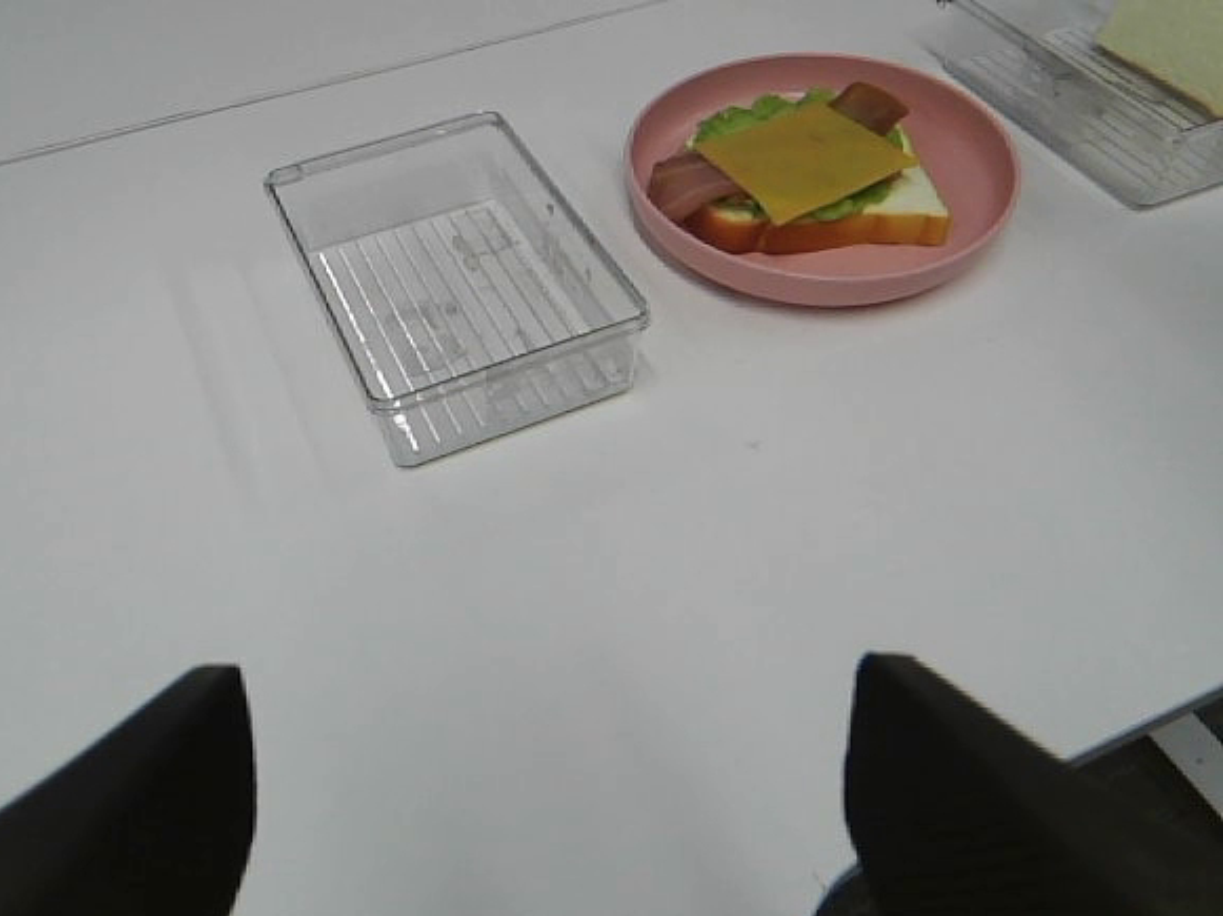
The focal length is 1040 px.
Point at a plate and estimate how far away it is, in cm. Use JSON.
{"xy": [963, 146], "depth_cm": 58.7}
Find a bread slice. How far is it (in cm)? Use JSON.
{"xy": [912, 215], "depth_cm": 54.3}
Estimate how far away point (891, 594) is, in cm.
42.1
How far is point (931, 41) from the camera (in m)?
0.701
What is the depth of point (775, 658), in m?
0.404
